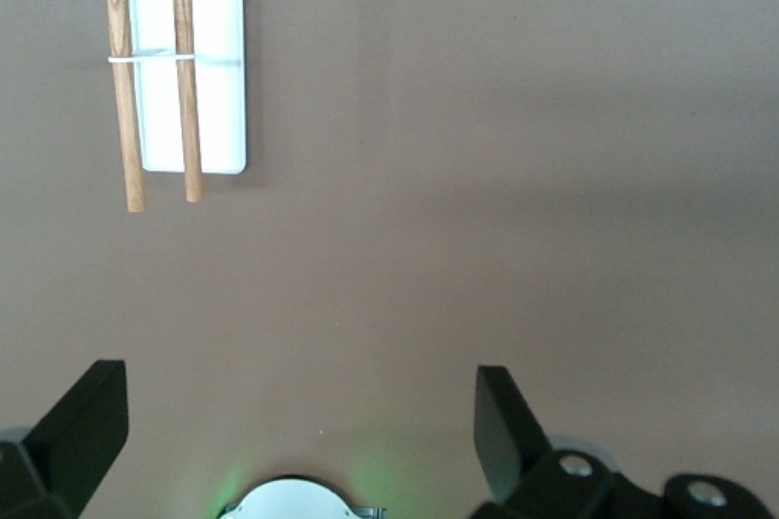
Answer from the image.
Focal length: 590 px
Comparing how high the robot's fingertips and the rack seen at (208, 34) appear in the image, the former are lower.
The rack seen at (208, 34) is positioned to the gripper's left.
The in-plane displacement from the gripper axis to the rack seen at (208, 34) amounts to 4 in to the left and 6 in up.
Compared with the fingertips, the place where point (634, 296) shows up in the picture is higher.
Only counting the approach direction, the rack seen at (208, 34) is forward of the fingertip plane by 16 in.
